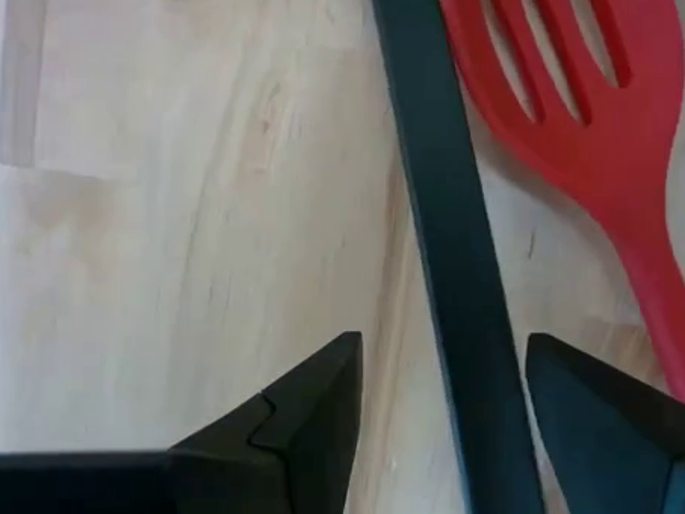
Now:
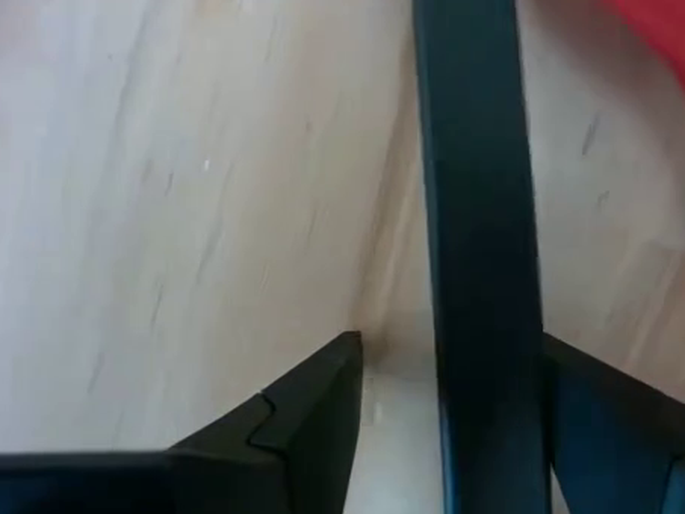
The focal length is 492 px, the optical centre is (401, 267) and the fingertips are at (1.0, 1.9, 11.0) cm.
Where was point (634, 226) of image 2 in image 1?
[576, 306]
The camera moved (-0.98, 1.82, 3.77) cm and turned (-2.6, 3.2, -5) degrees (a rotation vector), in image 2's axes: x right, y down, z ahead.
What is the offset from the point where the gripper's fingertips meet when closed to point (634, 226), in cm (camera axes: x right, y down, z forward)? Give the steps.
In image 1: (576, 306)
Lens distortion: small
Corrected for the turn = (576, 306) rotated by (2.6, -3.2, 5) degrees = (542, 297)
Disparity in x = 542 - 634 = -92 px
Pixels from centre = 542 - 401 = 141 px
Depth = (focal length × move right - pixels from centre × move ahead) / disparity = (492 × (-0.98) - 141 × 3.77) / (-92) = (-482.16 - 531.57) / (-92) = -1013.73 / (-92) = 11.0 cm
Right of the camera = (x - centre x) × depth / focal length = (634 - 401) × 11.0 / 492 = 5.2 cm
Down from the camera = (y - centre y) × depth / focal length = (226 - 267) × 11.0 / 492 = -0.9 cm
Offset = (right, down, depth) - fingertips = (5.2, -0.9, 11.0) - (1.0, 1.9, 11.0) = (4.2, -2.8, 0.0) cm
Between the fingers? no
